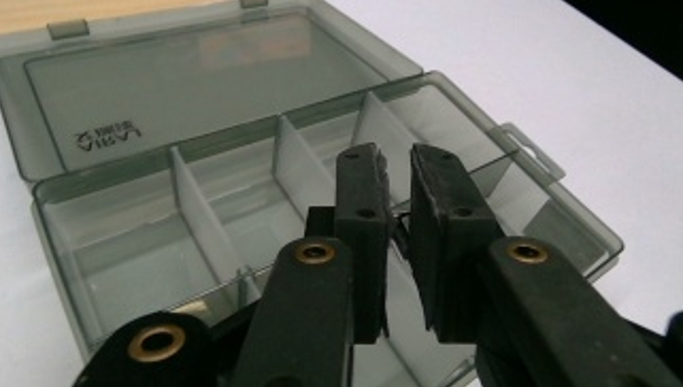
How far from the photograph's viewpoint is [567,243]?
20.8 cm

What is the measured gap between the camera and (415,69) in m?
0.263

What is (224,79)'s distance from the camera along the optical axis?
0.890 ft

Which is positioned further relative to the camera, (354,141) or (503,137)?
(354,141)

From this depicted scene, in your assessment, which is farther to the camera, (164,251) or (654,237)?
(654,237)

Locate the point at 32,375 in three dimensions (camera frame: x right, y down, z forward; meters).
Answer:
(-0.105, 0.062, 0.163)

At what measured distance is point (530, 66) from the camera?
355 millimetres

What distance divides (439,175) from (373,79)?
8.28 inches

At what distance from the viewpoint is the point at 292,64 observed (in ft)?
0.946

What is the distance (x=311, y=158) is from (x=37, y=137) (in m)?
0.121

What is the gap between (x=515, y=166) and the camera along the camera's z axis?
224 mm

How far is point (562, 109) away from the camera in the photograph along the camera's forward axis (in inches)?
12.84

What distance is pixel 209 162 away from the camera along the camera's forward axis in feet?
0.663

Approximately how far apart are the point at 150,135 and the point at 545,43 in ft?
1.070

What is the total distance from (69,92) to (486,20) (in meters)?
0.319

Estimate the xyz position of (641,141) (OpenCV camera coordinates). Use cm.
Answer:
(21.5, -3.7, 31.9)

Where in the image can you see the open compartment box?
(232, 194)

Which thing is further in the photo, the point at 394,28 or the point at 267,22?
the point at 394,28
